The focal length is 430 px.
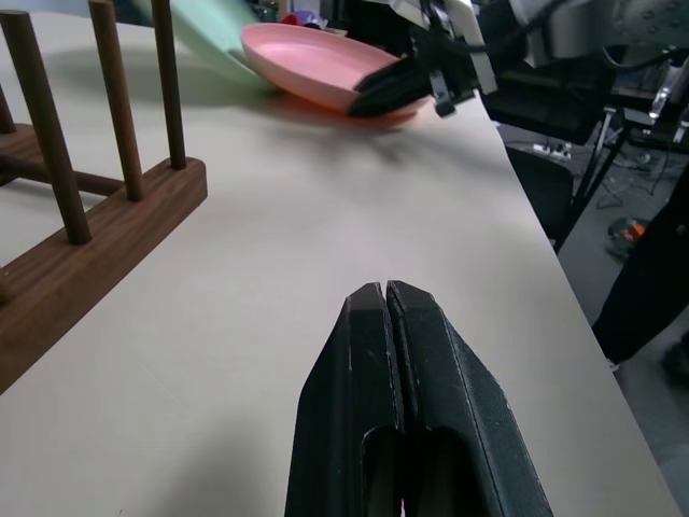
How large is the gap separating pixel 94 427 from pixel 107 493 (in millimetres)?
22

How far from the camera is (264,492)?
0.11m

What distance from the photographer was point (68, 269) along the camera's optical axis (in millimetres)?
149

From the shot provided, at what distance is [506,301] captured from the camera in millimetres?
203

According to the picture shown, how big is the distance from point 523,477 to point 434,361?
0.02 m

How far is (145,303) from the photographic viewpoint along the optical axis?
0.542ft

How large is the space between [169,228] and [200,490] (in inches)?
5.04

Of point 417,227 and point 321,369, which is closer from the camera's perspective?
point 321,369

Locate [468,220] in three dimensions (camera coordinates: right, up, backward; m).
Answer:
(0.077, 0.024, -0.262)

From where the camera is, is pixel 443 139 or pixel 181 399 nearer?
pixel 181 399

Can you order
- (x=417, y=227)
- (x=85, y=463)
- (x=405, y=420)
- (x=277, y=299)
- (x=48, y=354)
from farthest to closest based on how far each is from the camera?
(x=417, y=227) → (x=277, y=299) → (x=48, y=354) → (x=85, y=463) → (x=405, y=420)

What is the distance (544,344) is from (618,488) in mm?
61

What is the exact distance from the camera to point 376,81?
0.34m

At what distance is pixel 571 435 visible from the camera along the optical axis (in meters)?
0.14

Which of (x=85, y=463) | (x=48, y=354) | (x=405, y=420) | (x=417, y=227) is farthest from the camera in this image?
(x=417, y=227)

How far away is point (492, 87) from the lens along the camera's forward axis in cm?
30.3

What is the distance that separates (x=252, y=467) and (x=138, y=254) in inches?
4.29

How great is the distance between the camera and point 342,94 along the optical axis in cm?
34.6

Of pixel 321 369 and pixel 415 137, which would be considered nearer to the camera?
pixel 321 369

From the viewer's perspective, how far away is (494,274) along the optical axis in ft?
0.72

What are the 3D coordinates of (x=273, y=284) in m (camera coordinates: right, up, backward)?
(-0.030, -0.011, -0.184)

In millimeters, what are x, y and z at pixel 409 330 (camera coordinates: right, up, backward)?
(11, -12, -73)

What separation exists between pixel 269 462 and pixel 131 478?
0.118 ft
